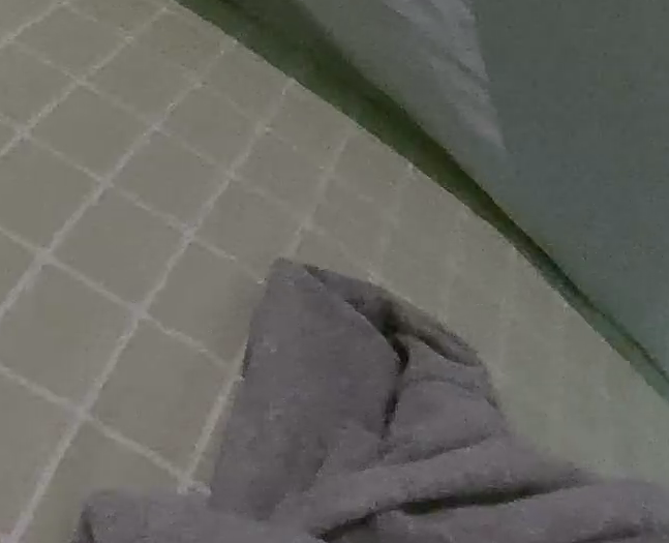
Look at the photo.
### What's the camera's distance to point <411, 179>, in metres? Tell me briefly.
Close to 0.423 meters.

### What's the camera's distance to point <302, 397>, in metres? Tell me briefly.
Close to 0.244 meters.

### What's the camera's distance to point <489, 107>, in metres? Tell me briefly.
Close to 0.401 meters.

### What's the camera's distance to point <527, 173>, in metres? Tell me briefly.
Close to 0.420 meters.

